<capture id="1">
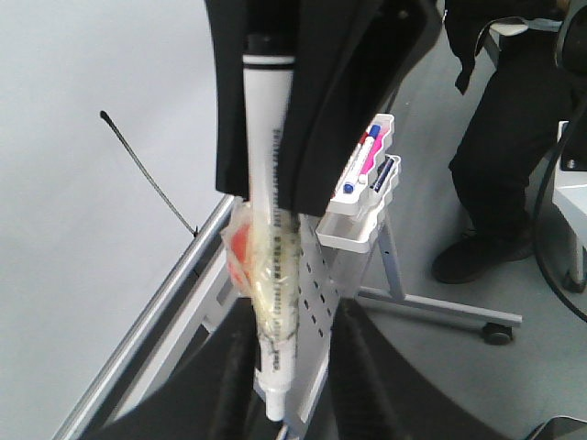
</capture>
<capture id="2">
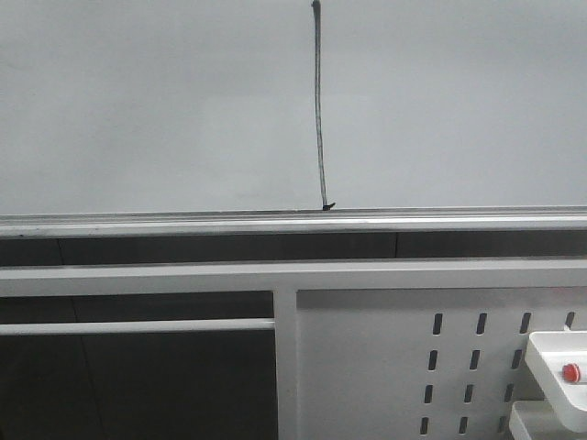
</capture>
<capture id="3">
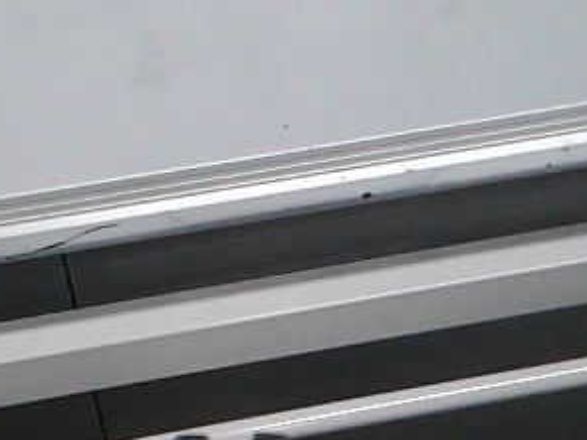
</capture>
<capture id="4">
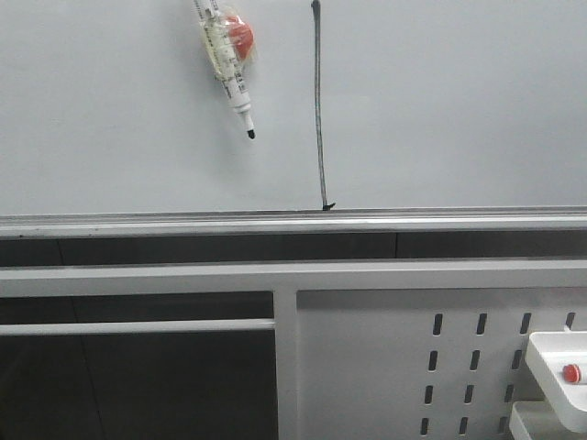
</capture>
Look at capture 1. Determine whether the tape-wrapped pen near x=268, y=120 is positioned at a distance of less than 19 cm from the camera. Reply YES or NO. YES
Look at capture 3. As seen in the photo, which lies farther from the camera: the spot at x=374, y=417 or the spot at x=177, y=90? spot at x=374, y=417
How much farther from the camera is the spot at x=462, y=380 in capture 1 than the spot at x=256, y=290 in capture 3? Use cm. 76.6
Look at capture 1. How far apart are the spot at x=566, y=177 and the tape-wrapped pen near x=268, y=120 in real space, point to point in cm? 50.7
